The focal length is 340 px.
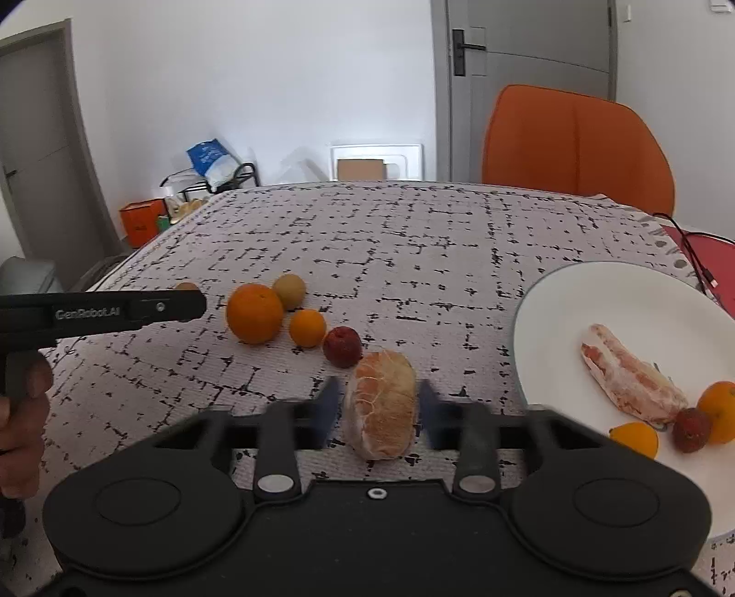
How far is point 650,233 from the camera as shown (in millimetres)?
317

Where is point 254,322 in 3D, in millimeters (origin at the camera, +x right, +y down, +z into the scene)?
(-80, 13, 212)

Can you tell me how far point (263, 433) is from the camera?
2.91 inches

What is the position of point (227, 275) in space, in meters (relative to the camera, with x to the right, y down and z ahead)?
(-0.140, -0.026, 0.297)

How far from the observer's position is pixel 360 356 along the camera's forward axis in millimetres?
208

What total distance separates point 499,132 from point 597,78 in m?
1.196

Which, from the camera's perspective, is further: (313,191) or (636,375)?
(313,191)

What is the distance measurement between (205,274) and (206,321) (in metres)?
0.073

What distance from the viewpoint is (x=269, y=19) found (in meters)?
1.237

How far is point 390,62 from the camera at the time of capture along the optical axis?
131.9 centimetres

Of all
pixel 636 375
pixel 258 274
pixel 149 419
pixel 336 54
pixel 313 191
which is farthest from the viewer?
pixel 336 54

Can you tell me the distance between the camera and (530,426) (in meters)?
0.077

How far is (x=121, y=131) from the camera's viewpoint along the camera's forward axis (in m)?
1.708

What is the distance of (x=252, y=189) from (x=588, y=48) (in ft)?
5.283

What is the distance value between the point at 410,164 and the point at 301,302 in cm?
151.3

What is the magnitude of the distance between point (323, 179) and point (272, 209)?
1.433m

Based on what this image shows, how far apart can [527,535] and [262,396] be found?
179 mm

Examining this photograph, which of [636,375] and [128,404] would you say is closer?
[636,375]

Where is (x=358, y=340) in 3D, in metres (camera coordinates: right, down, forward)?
(-0.012, 0.023, 0.207)

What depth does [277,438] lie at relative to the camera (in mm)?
72

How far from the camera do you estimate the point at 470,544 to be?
42 millimetres

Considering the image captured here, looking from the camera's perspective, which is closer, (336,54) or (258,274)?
(258,274)

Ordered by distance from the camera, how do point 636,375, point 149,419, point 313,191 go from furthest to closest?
point 313,191 → point 149,419 → point 636,375
